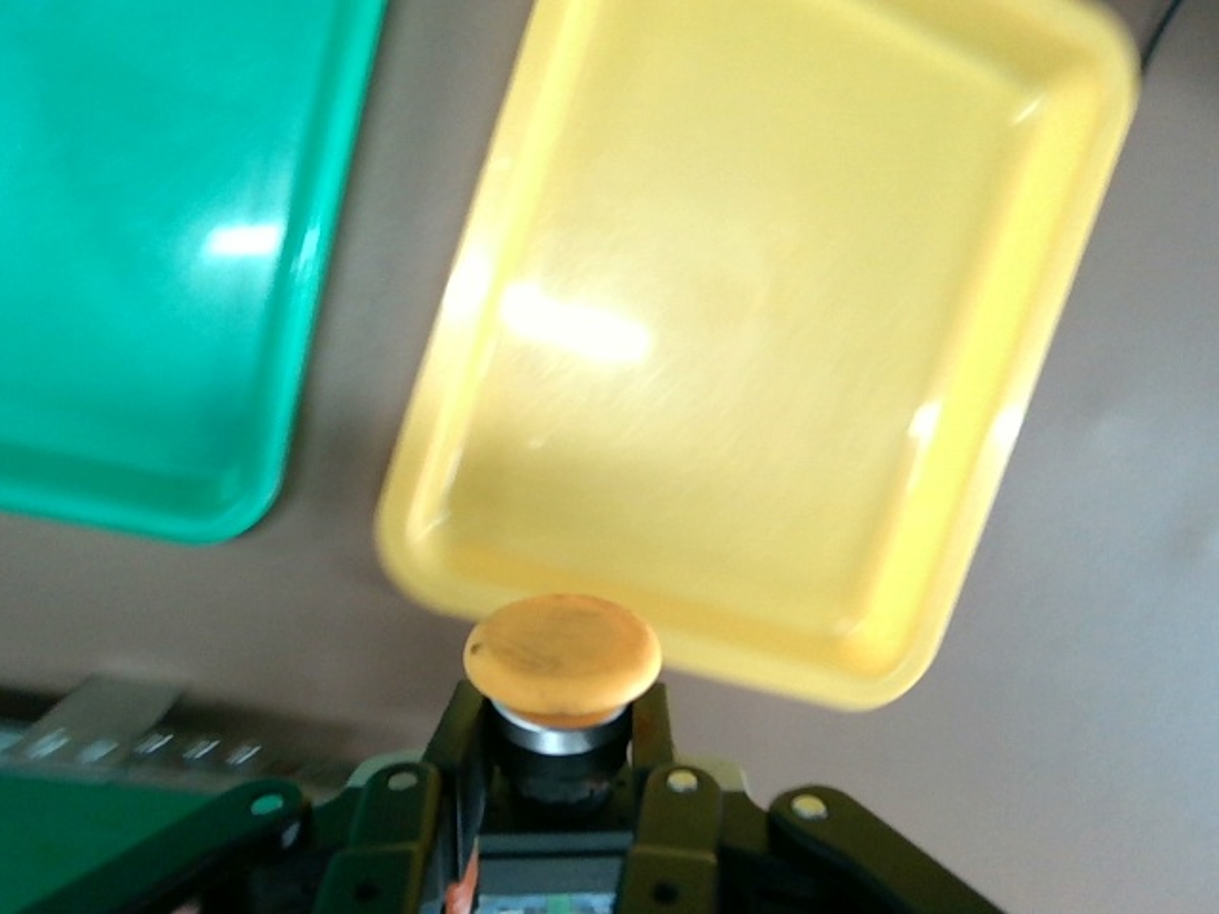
Taking max over x of the image's centre point and the green tray seen at 179,134, which would be picked, the object or the centre?
Answer: the centre
After a left-right mirror of this image, would the part of the green tray seen at 179,134 sit in the left or right half?
Answer: right
